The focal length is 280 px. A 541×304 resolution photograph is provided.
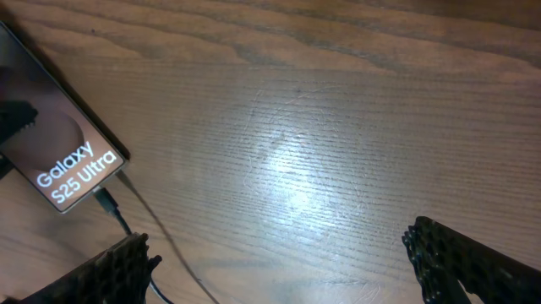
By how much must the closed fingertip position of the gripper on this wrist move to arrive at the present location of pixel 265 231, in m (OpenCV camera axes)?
(-0.002, 0.039, 0.154)

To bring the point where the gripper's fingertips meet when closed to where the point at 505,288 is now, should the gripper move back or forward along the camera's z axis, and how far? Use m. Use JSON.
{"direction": "back", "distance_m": 0.038}

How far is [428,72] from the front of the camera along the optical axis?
170 millimetres

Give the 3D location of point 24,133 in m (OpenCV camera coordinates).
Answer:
(-0.220, -0.015, 0.246)

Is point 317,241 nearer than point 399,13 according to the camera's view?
No

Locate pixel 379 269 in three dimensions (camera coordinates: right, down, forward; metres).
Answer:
(0.096, 0.102, 0.233)

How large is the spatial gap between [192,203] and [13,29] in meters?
0.22

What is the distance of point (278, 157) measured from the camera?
0.717 ft

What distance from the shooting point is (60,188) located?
25.6cm

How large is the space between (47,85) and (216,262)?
0.744 feet

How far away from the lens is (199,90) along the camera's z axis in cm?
21.4

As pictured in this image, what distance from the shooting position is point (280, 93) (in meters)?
0.20

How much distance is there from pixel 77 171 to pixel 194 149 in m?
0.12

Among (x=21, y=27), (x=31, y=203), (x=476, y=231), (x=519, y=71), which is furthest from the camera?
(x=31, y=203)

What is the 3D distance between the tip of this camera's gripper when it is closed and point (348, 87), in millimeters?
131

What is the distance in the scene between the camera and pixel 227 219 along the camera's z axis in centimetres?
25.5

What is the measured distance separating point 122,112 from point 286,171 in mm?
154

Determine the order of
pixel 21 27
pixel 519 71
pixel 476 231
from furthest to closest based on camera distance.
pixel 21 27 > pixel 476 231 > pixel 519 71

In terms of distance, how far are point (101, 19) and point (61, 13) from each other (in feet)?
0.13

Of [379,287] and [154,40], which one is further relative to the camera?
[379,287]

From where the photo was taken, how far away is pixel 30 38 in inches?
9.37

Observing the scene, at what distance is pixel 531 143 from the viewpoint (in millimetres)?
170

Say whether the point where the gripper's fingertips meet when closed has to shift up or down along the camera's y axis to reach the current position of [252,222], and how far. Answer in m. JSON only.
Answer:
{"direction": "down", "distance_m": 0.031}

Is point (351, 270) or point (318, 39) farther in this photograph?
point (351, 270)

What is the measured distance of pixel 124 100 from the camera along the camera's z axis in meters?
0.24

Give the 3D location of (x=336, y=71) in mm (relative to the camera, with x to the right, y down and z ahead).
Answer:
(46, -53, 184)

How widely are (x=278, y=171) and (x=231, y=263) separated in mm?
119
